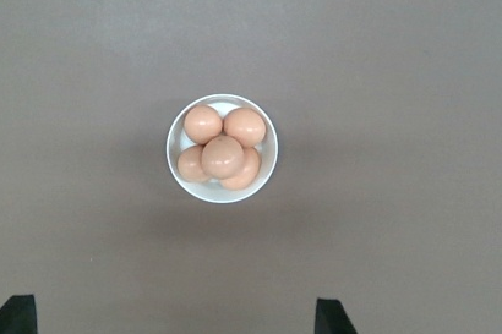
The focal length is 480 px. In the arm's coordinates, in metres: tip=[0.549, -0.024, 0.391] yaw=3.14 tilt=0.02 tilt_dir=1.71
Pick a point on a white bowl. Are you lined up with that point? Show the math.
White bowl: at (212, 192)
Going straight down, the gripper lands at: (197, 148)
Offset right in the picture ≈ 0.016 m
Offset up in the picture ≈ -0.051 m
Picture right, in the arm's axes = (cos(yaw), sin(yaw)) = (cos(3.14), sin(3.14)) = (-1.000, 0.002)
Picture up, in the arm's axes = (-sin(yaw), cos(yaw)) = (-0.002, -1.000)
Move = offset right * picture right + offset up * picture up = 0.016 * (-1.000, 0.002) + (-0.051) * (-0.002, -1.000) = (-0.016, 0.051) m
New position = tip + move = (0.549, -0.024) + (-0.016, 0.051) = (0.533, 0.027) m
Length of the move = sqrt((-0.016)^2 + 0.051^2) = 0.053 m
Lined up (within 0.02 m)? 0.053 >= 0.02, so no
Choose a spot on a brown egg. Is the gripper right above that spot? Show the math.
Brown egg: at (223, 153)
Going straight down, the gripper lands at: (197, 148)
Offset right in the picture ≈ 0.028 m
Offset up in the picture ≈ -0.002 m
Picture right, in the arm's axes = (cos(yaw), sin(yaw)) = (cos(3.14), sin(3.14)) = (-1.000, 0.002)
Picture up, in the arm's axes = (-sin(yaw), cos(yaw)) = (-0.002, -1.000)
Move = offset right * picture right + offset up * picture up = 0.028 * (-1.000, 0.002) + (-0.002) * (-0.002, -1.000) = (-0.028, 0.002) m
New position = tip + move = (0.549, -0.024) + (-0.028, 0.002) = (0.521, -0.022) m
Length of the move = sqrt((-0.028)^2 + 0.002^2) = 0.028 m
Lined up (within 0.02 m)? 0.028 >= 0.02, so no
